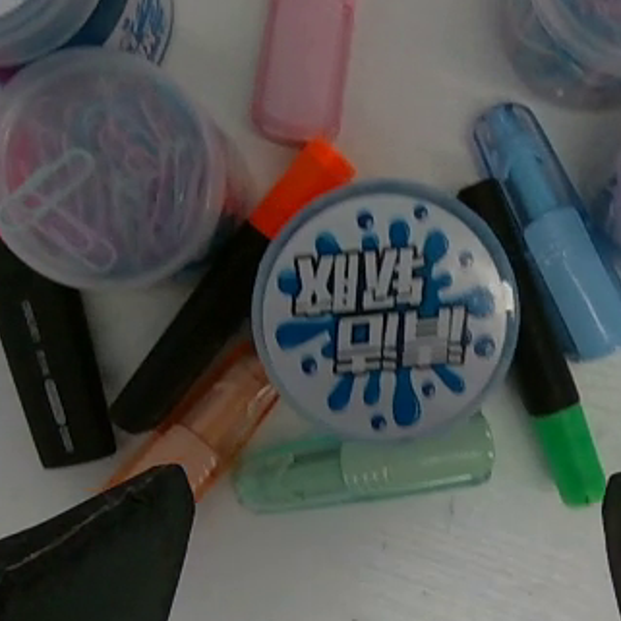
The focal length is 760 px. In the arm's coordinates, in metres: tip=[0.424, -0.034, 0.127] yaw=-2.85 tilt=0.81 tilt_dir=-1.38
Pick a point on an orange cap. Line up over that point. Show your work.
Orange cap: at (322, 171)
Going straight down, the gripper lands at: (385, 459)
Error right in the image ≈ -0.016 m
Error up in the image ≈ 0.078 m
Image right, in the arm's axes = (cos(yaw), sin(yaw)) = (cos(-2.85), sin(-2.85)) = (-0.958, -0.287)
Image up, in the arm's axes = (-sin(yaw), cos(yaw)) = (0.287, -0.958)
Move = error right · image right + error up · image up = -0.016 · (-0.958, -0.287) + 0.078 · (0.287, -0.958) = (0.038, -0.070) m
Target = tip + move = (0.424, -0.034) + (0.038, -0.070) = (0.462, -0.104) m
Length of the move = √(0.038² + (-0.070)²) = 0.080 m
Lined up already (within 0.02 m)? 0.080 ≥ 0.02, so no
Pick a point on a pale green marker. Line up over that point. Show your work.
Pale green marker: at (312, 473)
Going straight down, the gripper lands at: (385, 459)
Error right in the image ≈ -0.022 m
Error up in the image ≈ -0.013 m
Image right, in the arm's axes = (cos(yaw), sin(yaw)) = (cos(-2.85), sin(-2.85)) = (-0.958, -0.287)
Image up, in the arm's axes = (-sin(yaw), cos(yaw)) = (0.287, -0.958)
Move = error right · image right + error up · image up = -0.022 · (-0.958, -0.287) + (-0.013) · (0.287, -0.958) = (0.017, 0.019) m
Target = tip + move = (0.424, -0.034) + (0.017, 0.019) = (0.441, -0.015) m
Length of the move = √(0.017² + 0.019²) = 0.025 m
Lined up already (within 0.02 m)? 0.025 ≥ 0.02, so no
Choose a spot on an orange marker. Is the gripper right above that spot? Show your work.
Orange marker: at (213, 312)
Going straight down, the gripper lands at: (385, 459)
Error right in the image ≈ -0.049 m
Error up in the image ≈ 0.038 m
Image right, in the arm's axes = (cos(yaw), sin(yaw)) = (cos(-2.85), sin(-2.85)) = (-0.958, -0.287)
Image up, in the arm's axes = (-sin(yaw), cos(yaw)) = (0.287, -0.958)
Move = error right · image right + error up · image up = -0.049 · (-0.958, -0.287) + 0.038 · (0.287, -0.958) = (0.058, -0.022) m
Target = tip + move = (0.424, -0.034) + (0.058, -0.022) = (0.482, -0.056) m
Length of the move = √(0.058² + (-0.022)²) = 0.062 m
Lined up (within 0.02 m)? 0.062 ≥ 0.02, so no
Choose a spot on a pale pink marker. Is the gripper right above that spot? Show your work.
Pale pink marker: at (304, 64)
Going straight down, the gripper lands at: (385, 459)
Error right in the image ≈ -0.022 m
Error up in the image ≈ 0.111 m
Image right, in the arm's axes = (cos(yaw), sin(yaw)) = (cos(-2.85), sin(-2.85)) = (-0.958, -0.287)
Image up, in the arm's axes = (-sin(yaw), cos(yaw)) = (0.287, -0.958)
Move = error right · image right + error up · image up = -0.022 · (-0.958, -0.287) + 0.111 · (0.287, -0.958) = (0.053, -0.100) m
Target = tip + move = (0.424, -0.034) + (0.053, -0.100) = (0.477, -0.134) m
Length of the move = √(0.053² + (-0.100)²) = 0.113 m
Lined up (within 0.02 m)? 0.113 ≥ 0.02, so no
